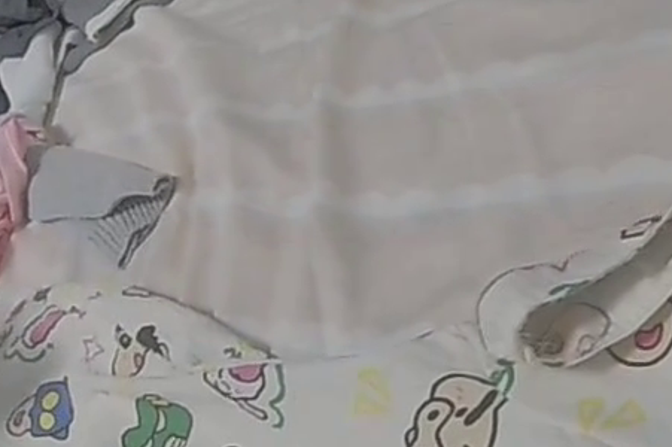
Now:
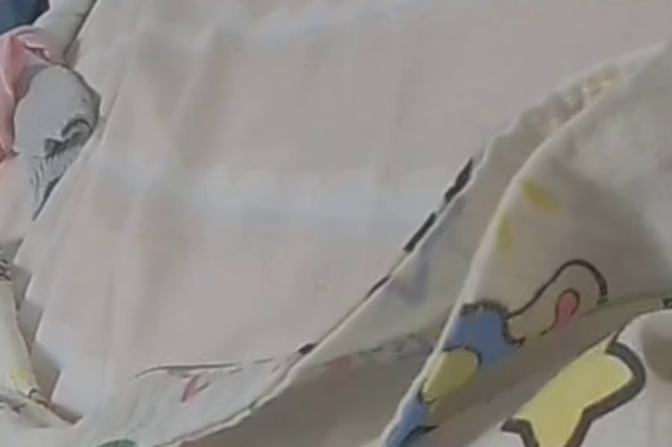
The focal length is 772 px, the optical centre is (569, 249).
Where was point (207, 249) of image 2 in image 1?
[394, 240]
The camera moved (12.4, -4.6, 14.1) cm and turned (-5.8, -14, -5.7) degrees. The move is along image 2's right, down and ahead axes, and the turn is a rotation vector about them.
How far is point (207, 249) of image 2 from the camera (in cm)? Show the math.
In image 1: (394, 240)
Lens distortion: too large to triangulate
Estimated depth ≈ 23.1 cm
